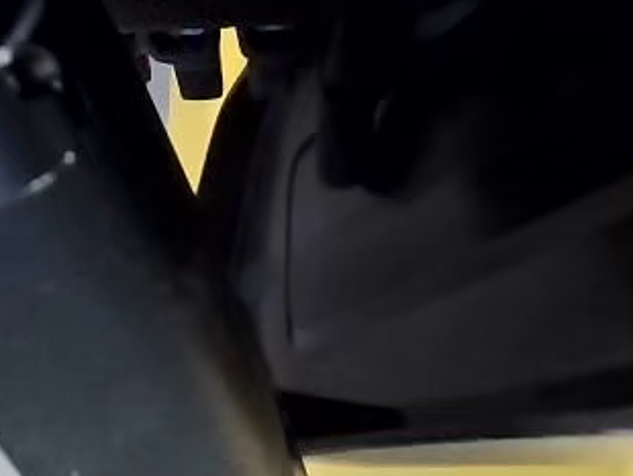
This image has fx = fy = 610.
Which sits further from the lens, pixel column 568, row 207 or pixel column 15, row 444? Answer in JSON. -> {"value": "pixel column 568, row 207"}
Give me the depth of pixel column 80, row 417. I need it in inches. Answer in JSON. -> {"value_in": 2.3}
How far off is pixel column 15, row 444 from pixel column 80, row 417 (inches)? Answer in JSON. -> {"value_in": 0.3}
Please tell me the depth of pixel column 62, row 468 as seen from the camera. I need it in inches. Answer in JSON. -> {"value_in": 2.4}
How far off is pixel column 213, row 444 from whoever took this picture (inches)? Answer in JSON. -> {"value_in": 2.6}
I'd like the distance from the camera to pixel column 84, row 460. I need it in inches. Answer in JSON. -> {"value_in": 2.4}
